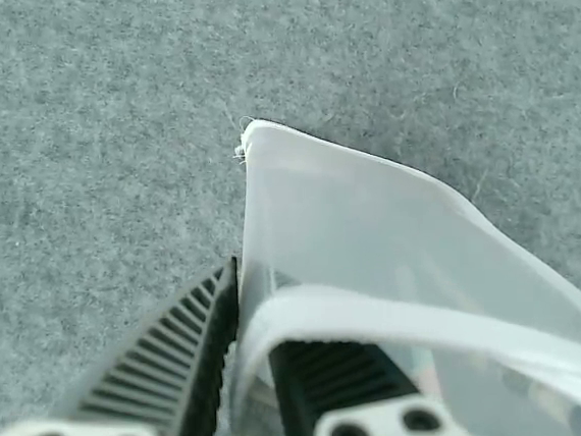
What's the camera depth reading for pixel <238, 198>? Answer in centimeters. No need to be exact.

about 29 cm

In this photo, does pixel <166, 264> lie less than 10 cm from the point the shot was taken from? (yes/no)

no

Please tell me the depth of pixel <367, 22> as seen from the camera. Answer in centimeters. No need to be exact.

about 33 cm

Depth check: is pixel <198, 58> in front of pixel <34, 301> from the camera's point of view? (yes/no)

no

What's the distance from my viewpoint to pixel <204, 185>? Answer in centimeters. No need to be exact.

about 29 cm

